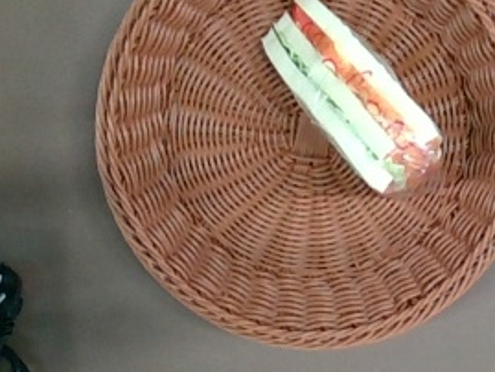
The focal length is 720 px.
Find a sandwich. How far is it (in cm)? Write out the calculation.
Pixel: (352, 91)
Opposite edges: (315, 122), (384, 64)
Size in the image = √((384 - 315)² + (122 - 64)²) = 90 px
Actual size ≈ 5.3 cm
Depth = focal length × actual size / size in the image = 720 × 5.3 / 90 = 42.4 cm
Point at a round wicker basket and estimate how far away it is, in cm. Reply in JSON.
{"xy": [195, 266], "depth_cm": 52.2}
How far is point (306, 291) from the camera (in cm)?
53.8
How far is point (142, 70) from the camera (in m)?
0.481
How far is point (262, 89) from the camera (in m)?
0.495
